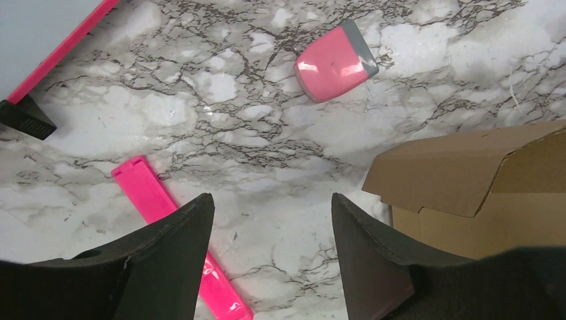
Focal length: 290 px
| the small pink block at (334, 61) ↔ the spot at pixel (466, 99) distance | 4.9 in. |
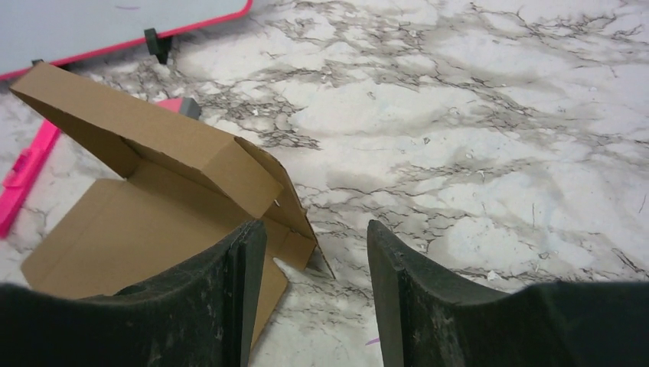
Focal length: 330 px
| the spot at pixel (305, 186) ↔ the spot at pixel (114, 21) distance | 12.9 in. |
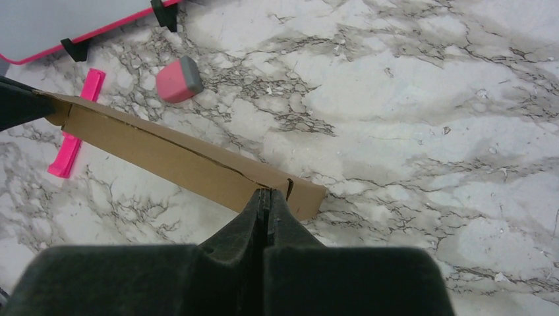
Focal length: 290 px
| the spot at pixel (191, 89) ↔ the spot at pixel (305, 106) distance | 5.4 in. |
